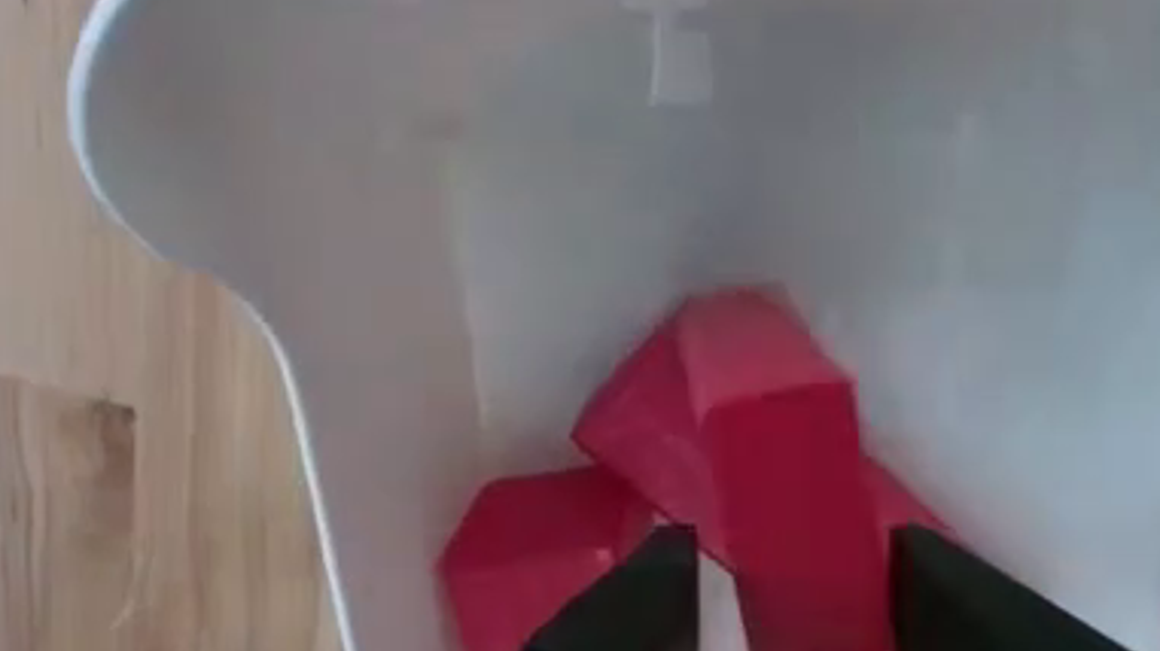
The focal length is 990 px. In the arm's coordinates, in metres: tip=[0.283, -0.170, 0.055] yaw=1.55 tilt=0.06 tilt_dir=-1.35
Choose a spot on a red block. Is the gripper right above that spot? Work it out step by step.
Red block: pixel (780, 469)
Spot straight below the gripper: (810, 576)
Error right in the image ≈ -0.003 m
Error up in the image ≈ 0.014 m
Image right, in the arm's axes = (cos(yaw), sin(yaw)) = (cos(1.55), sin(1.55)) = (0.021, 1.000)
Image up, in the arm's axes = (-sin(yaw), cos(yaw)) = (-1.000, 0.021)
Move = error right · image right + error up · image up = -0.003 · (0.021, 1.000) + 0.014 · (-1.000, 0.021) = (-0.014, -0.003) m
New position = tip + move = (0.283, -0.170) + (-0.014, -0.003) = (0.269, -0.173) m
Length of the move = √((-0.014)² + (-0.003)²) = 0.014 m
Lined up (within 0.02 m)? 0.014 < 0.02, so yes
